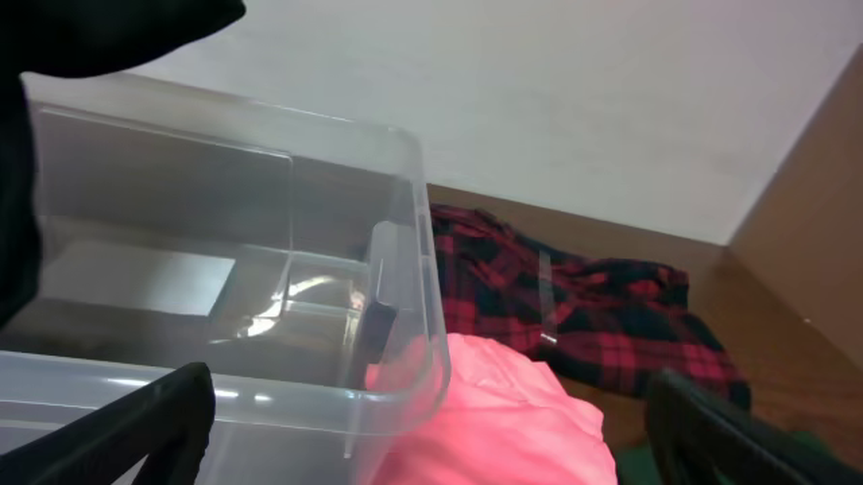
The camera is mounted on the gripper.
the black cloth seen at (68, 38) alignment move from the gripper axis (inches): left by 6.6 and up by 2.9
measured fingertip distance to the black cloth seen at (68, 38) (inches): 9.3
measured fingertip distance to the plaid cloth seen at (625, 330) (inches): 12.5
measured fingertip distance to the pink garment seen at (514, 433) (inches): 6.9
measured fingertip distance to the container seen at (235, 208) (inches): 13.1
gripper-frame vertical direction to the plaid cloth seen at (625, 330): down
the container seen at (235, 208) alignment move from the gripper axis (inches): left by 6.6 and down by 2.3
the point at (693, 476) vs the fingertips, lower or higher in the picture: lower
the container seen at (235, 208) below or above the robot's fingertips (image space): above
